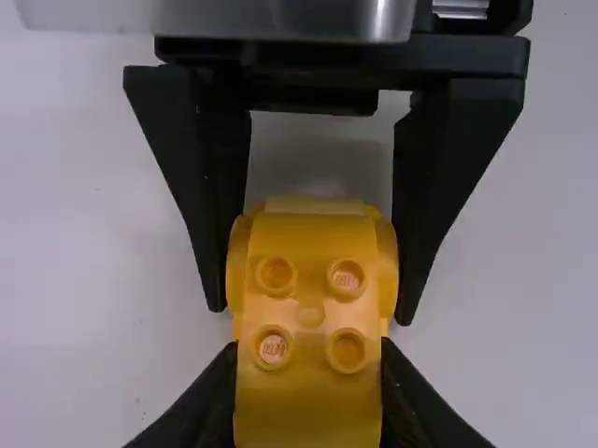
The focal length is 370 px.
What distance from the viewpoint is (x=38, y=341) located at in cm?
13.6

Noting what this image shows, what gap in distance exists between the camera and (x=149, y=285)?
14.4 centimetres

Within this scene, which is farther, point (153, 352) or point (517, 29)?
point (153, 352)

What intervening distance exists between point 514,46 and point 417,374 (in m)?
0.075

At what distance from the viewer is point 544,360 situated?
13.4 centimetres

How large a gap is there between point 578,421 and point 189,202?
15.1 centimetres

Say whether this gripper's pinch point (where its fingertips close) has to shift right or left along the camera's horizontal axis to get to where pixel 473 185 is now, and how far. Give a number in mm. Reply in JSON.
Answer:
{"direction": "right", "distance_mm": 42}

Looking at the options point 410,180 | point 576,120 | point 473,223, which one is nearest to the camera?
point 410,180

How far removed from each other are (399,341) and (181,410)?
0.095 metres

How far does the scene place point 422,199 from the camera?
0.099 metres

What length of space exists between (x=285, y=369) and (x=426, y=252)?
0.175 feet

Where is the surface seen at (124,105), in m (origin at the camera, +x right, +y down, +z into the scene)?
(-0.089, -0.060, 0.178)

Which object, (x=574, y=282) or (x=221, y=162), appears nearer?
(x=221, y=162)

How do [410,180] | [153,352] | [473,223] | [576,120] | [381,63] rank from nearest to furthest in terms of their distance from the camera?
[381,63]
[410,180]
[153,352]
[473,223]
[576,120]

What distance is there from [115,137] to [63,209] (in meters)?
0.040

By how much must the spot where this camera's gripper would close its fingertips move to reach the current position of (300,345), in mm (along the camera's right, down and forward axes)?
(-2, -8, -14)

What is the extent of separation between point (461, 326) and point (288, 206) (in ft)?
0.275

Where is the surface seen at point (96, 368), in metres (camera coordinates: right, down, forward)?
(-0.077, 0.052, 0.132)

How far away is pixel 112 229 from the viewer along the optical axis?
15.3cm

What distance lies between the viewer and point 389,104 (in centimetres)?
17.9

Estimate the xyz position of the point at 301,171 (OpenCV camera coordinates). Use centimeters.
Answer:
(-0.3, -2.5, 16.4)

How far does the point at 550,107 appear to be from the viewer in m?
0.179

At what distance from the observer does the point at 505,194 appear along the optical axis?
161mm

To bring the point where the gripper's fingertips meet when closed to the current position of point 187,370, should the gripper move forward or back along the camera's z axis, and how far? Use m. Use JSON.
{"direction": "forward", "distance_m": 0.037}

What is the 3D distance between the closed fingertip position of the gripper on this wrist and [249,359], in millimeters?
20

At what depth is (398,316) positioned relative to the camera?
4.86 inches

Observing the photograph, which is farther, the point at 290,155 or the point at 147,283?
the point at 290,155
